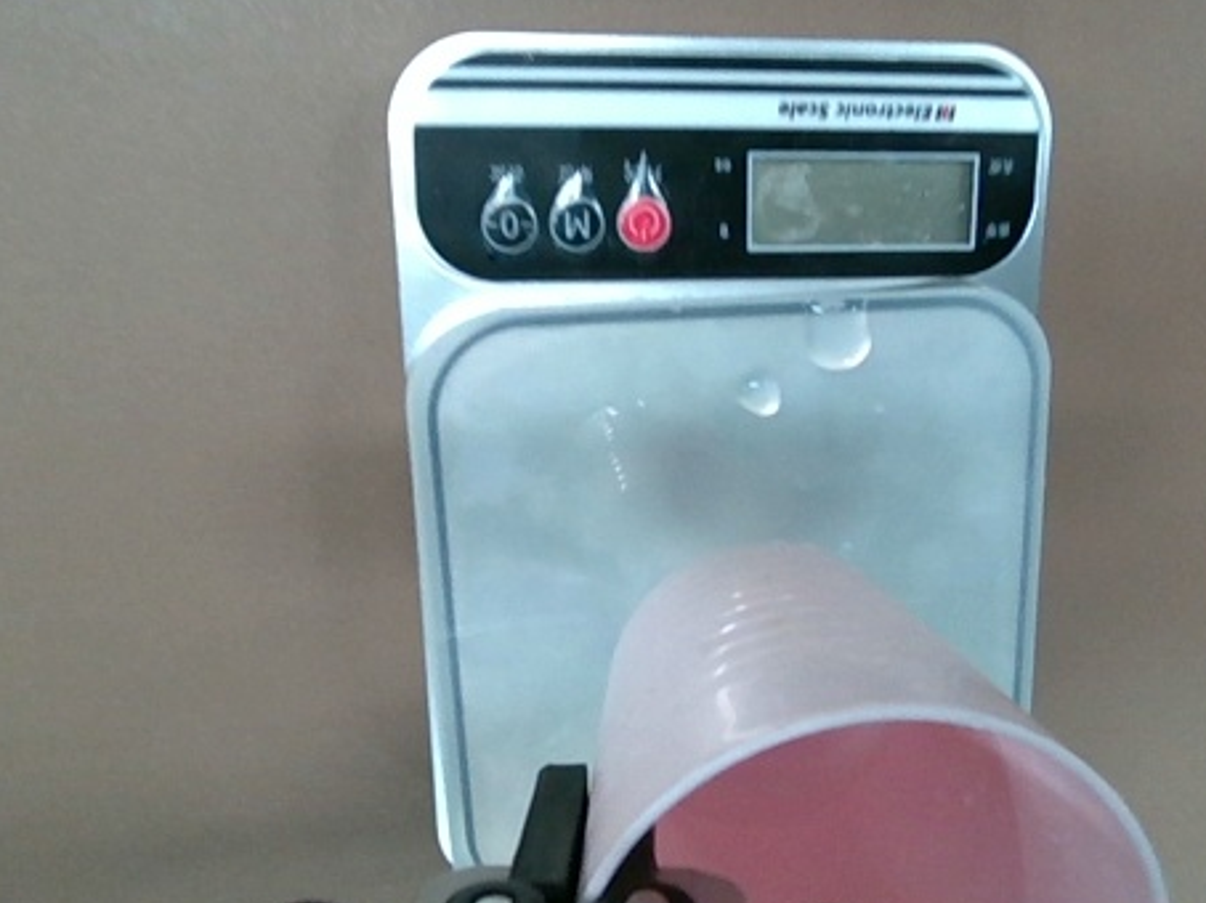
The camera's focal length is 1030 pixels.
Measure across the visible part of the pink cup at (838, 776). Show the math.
Physical size ≈ 7.7 cm
Edges: (602, 724), (1149, 846)
Size in pixels = sqrt((1149 - 602)^2 + (846 - 724)^2) = 560 px
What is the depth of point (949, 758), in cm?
17.8
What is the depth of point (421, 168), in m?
0.215
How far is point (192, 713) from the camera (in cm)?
25.5
